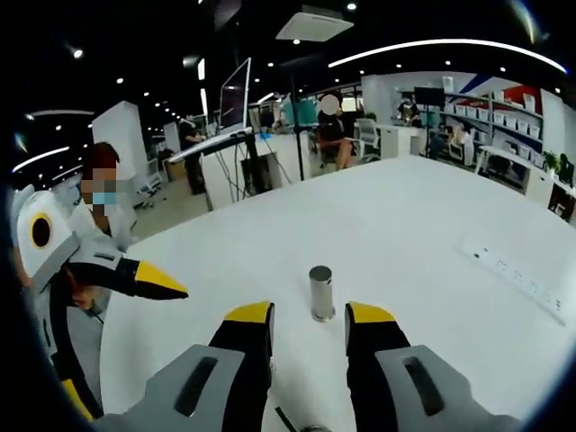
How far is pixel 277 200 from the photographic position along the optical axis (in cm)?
45.8

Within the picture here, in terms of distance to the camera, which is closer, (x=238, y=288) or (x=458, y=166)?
(x=238, y=288)

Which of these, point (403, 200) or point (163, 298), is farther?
point (403, 200)

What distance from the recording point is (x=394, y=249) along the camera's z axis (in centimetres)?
25.5

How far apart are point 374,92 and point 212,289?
6.012m

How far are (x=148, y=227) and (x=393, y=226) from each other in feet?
9.857

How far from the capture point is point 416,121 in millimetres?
3118

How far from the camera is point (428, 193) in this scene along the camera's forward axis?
0.407 m

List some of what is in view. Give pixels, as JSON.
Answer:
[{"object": "white power strip", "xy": [513, 270]}]

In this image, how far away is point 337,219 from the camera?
1.145ft

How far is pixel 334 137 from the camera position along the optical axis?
2000 mm

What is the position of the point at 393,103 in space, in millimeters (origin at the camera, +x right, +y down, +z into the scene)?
(2587, -3228, 4098)

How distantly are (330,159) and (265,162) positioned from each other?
78.6 centimetres

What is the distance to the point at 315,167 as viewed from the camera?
7.796 ft

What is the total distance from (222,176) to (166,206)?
1.855 m

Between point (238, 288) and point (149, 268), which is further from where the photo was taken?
point (238, 288)

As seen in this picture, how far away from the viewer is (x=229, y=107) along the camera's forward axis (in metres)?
0.589

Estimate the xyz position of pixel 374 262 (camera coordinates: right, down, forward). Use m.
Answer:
(0.101, 0.058, 0.240)
